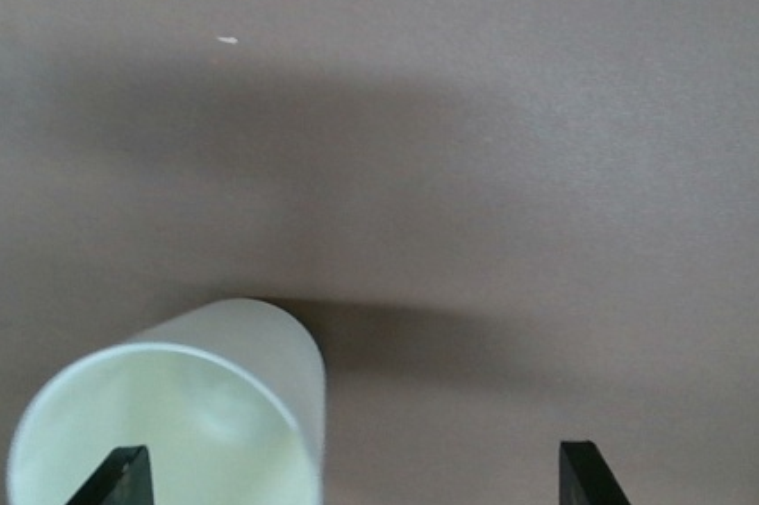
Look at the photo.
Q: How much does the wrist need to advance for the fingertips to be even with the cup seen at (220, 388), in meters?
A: Something like 0.077 m.
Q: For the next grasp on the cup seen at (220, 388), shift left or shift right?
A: Hmm, left.
